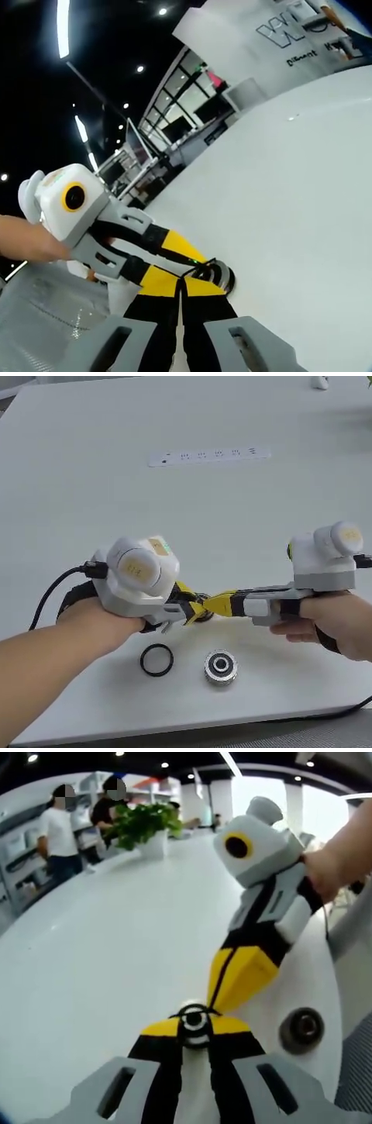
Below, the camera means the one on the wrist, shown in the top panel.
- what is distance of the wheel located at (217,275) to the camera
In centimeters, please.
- Estimated at 12.3 cm.
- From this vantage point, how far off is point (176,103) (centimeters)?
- Roughly 381.5 cm.
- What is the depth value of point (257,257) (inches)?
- The depth is 5.4 in.
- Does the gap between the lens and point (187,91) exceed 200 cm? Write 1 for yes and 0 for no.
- 1
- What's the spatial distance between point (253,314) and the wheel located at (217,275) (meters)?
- 0.048 m
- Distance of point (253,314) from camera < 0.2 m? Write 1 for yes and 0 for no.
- 1
